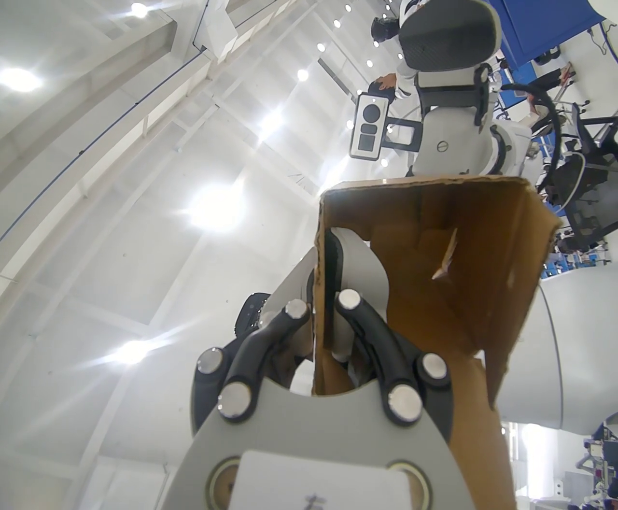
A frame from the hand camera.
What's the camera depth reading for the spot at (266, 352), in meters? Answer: 0.07 m
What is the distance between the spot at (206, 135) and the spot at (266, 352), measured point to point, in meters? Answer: 4.63 m
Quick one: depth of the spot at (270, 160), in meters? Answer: 4.25 m
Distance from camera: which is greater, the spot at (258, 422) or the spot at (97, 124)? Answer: the spot at (97, 124)
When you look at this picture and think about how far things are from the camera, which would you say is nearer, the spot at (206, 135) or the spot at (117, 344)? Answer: the spot at (117, 344)
